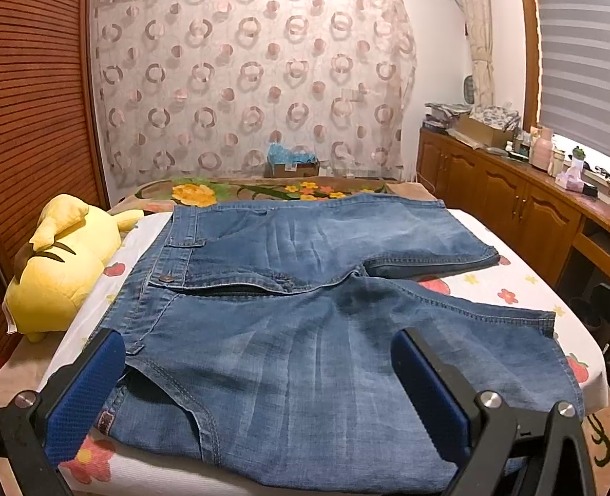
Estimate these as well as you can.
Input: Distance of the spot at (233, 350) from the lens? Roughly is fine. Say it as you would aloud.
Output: Twenty-six centimetres
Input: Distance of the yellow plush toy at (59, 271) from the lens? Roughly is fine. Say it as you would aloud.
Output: Forty-six centimetres
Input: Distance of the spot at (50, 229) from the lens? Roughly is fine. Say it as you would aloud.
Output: Fifty-one centimetres
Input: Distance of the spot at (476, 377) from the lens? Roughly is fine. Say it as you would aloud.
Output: Twenty-four centimetres
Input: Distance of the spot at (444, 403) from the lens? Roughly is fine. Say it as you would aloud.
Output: Seven centimetres
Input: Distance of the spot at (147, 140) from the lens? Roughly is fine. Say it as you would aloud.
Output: One hundred ninety-one centimetres
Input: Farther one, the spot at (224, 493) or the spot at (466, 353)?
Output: The spot at (466, 353)
